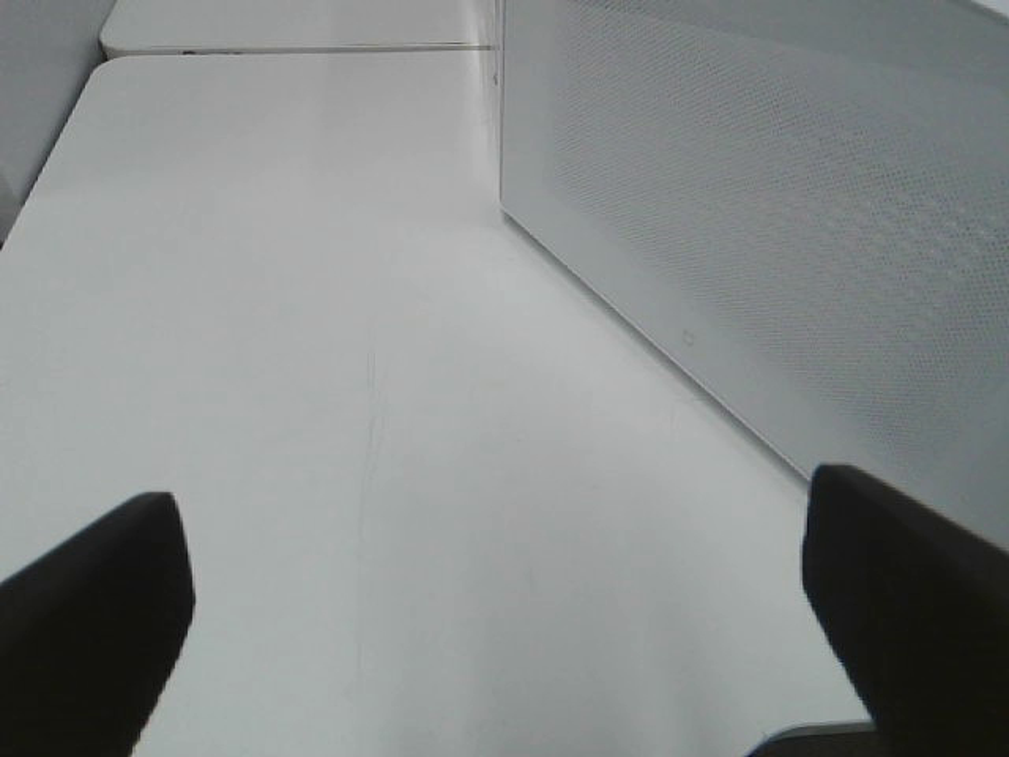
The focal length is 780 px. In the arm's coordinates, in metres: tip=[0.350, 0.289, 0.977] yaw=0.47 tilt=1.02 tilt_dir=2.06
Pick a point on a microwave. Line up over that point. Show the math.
Microwave: at (757, 207)
Going straight down, the gripper lands: below the picture
Gap right in the picture: about 0.118 m
Gap up in the picture: about 0.223 m
Picture right, in the arm's axes = (cos(yaw), sin(yaw)) = (cos(0.47), sin(0.47)) = (0.892, 0.453)
Picture up, in the arm's axes = (-sin(yaw), cos(yaw)) = (-0.453, 0.892)
Move = gap right * picture right + gap up * picture up = 0.118 * (0.892, 0.453) + 0.223 * (-0.453, 0.892) = (0.004, 0.252) m
Goal = tip + move = (0.350, 0.289) + (0.004, 0.252) = (0.354, 0.541) m
Distance to move = sqrt(0.004^2 + 0.252^2) = 0.252 m
Lined up already (within 0.02 m)? 0.252 >= 0.02, so no
